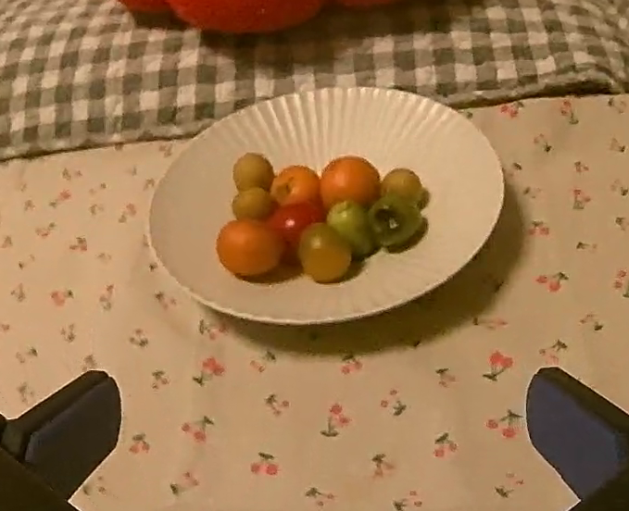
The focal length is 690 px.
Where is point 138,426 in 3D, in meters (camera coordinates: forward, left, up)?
(0.353, 0.094, -0.092)

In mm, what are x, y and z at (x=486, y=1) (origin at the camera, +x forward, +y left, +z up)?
(541, -145, 213)

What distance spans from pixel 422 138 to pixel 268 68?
15.1 cm

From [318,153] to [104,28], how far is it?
25.0 cm

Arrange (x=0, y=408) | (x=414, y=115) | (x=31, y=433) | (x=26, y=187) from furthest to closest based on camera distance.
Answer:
1. (x=26, y=187)
2. (x=414, y=115)
3. (x=0, y=408)
4. (x=31, y=433)

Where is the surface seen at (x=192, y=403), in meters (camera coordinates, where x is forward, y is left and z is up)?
(0.361, 0.065, -0.079)

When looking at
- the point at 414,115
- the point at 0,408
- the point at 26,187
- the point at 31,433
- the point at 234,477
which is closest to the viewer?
the point at 31,433

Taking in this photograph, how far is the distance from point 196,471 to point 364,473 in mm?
83

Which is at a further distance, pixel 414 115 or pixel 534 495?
pixel 414 115

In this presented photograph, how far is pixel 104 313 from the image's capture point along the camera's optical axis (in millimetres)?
414

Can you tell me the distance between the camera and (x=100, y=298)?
16.70 inches

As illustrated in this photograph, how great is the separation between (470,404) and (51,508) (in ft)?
0.94

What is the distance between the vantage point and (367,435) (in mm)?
331

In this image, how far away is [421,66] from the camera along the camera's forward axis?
0.51 m

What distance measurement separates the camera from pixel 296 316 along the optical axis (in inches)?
13.69

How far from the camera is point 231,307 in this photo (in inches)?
14.00

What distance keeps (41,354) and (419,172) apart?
265 mm

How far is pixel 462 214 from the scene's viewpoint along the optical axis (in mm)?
393

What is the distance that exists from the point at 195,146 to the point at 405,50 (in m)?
0.18

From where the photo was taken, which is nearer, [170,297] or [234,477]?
[234,477]

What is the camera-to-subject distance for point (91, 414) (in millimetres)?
115

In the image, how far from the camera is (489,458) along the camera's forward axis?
12.17 inches
